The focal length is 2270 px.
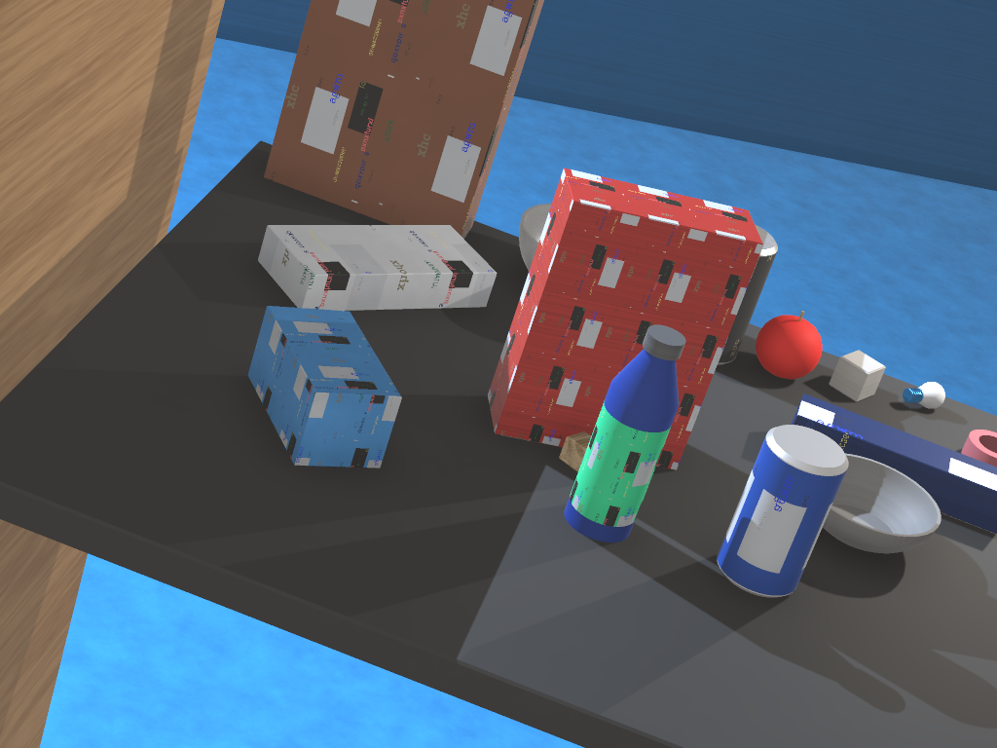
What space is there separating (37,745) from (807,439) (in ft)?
3.96

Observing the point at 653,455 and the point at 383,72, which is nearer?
the point at 653,455

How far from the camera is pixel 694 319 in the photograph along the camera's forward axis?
1811 mm

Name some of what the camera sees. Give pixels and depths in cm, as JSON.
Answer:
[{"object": "cube", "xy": [857, 375], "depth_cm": 208.6}, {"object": "can", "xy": [782, 510], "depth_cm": 170.9}]

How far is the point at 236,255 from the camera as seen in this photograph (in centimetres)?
198.7

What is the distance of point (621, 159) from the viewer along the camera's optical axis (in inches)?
197.35

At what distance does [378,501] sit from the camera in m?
1.71

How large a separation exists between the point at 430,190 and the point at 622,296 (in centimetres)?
36.9

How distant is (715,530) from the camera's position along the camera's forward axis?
5.960 ft

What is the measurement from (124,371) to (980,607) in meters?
0.71

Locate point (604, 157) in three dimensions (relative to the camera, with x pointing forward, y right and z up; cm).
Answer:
(499.3, 23.2, 47.6)

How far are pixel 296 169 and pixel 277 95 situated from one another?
2.67 meters

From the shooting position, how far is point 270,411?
1765 millimetres

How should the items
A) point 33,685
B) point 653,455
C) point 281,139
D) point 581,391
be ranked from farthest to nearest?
point 33,685 → point 281,139 → point 581,391 → point 653,455

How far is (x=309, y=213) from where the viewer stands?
6.896 ft

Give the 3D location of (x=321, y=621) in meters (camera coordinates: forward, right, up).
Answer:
(1.572, -0.122, -0.172)

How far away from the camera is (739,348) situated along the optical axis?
212.1 cm

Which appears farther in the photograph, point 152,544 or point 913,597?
point 913,597
